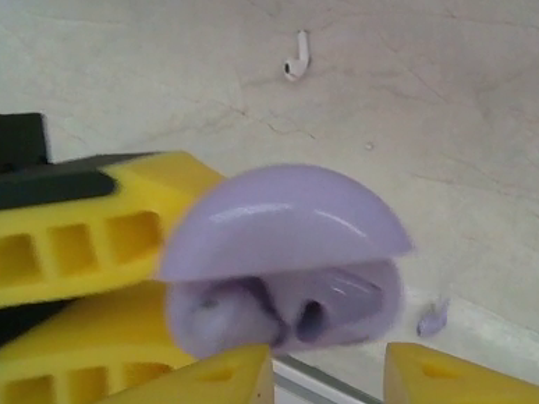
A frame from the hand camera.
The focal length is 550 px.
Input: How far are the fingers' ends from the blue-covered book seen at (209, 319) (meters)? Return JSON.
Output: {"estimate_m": null}
